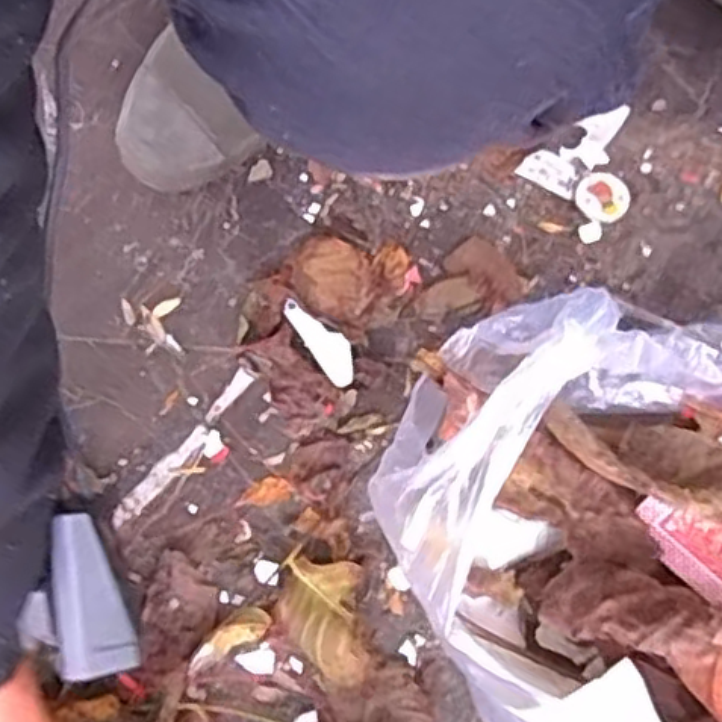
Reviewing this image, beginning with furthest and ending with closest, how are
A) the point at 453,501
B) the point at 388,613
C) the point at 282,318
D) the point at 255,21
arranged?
the point at 282,318 > the point at 388,613 > the point at 453,501 > the point at 255,21

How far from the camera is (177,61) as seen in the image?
573mm

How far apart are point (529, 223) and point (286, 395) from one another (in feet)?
0.63

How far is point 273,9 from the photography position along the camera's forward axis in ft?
0.76

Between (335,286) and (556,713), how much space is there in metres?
0.28

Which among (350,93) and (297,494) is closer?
(350,93)

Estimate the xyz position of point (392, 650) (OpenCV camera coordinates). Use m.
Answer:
(0.016, 0.152, 0.495)

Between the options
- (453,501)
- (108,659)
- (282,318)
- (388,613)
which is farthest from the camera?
(282,318)

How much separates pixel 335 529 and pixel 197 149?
0.812ft

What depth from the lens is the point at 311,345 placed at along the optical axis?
0.54 metres

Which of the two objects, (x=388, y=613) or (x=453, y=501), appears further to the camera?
(x=388, y=613)

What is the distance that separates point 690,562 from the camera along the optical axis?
1.238ft

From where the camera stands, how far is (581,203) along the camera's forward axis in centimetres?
59.4

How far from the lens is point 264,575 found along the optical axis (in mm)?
497

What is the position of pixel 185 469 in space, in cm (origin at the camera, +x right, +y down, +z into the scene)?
(-10.2, 6.3, 52.9)

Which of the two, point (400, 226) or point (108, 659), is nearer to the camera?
point (108, 659)

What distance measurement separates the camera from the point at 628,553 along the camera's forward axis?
37.0 cm

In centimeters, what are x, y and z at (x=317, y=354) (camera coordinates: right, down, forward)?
(-2.6, -0.4, 54.0)

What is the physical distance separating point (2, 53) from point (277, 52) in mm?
83

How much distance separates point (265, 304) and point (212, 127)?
0.379 ft

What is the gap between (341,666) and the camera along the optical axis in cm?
47.5

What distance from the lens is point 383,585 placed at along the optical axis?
503 mm

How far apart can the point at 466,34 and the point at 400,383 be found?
331 mm
